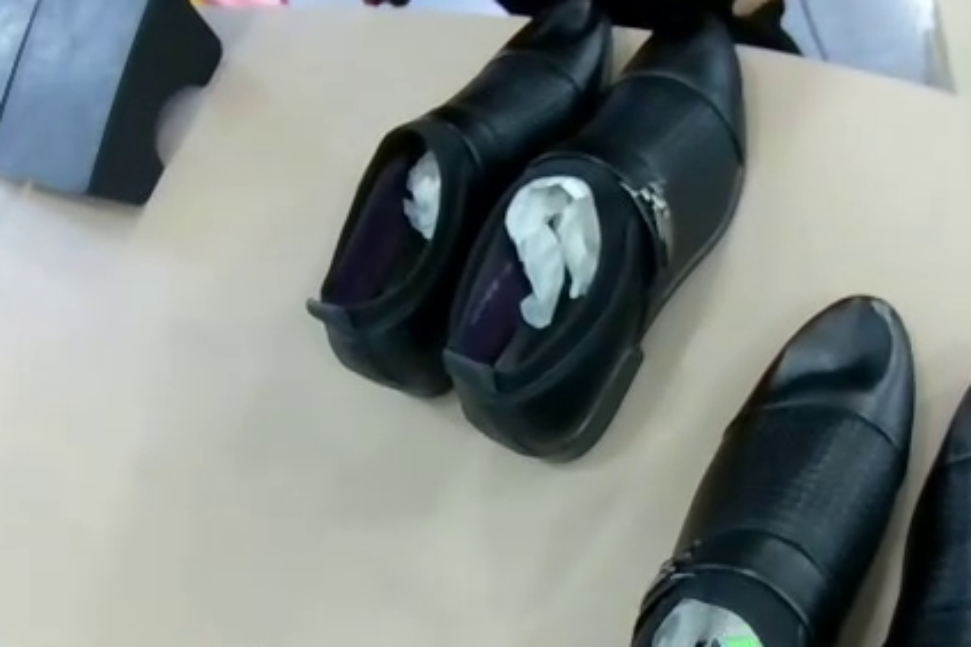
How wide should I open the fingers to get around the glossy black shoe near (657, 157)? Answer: 9.0 cm
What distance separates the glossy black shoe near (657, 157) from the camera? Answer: About 37.2 cm.
